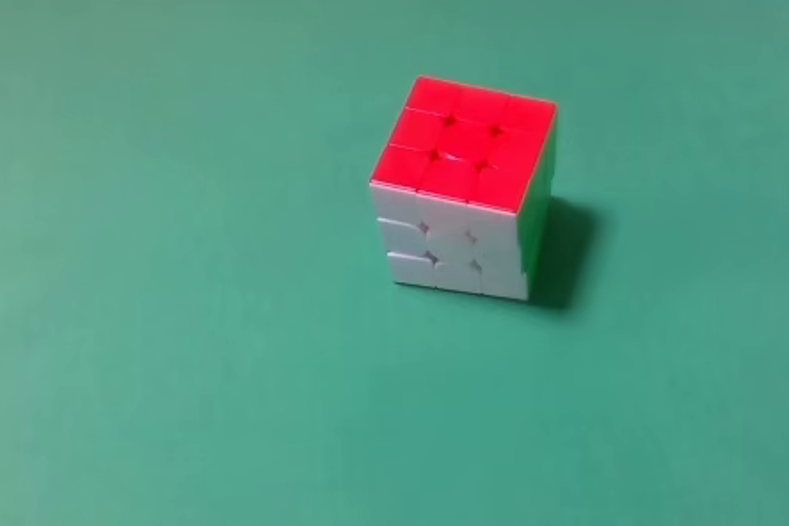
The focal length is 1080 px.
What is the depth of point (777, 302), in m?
0.420
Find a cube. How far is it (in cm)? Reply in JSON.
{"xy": [462, 175], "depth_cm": 38.2}
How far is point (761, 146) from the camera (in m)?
0.462
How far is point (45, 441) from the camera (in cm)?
39.7
